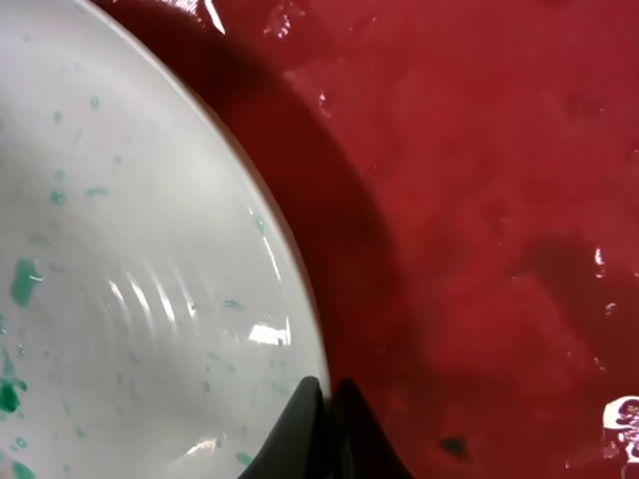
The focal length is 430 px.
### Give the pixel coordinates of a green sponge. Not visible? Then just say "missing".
missing

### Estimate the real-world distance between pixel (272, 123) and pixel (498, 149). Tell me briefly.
Close to 0.047m.

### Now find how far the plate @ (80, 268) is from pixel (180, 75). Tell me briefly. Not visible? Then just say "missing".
It's about 0.062m.

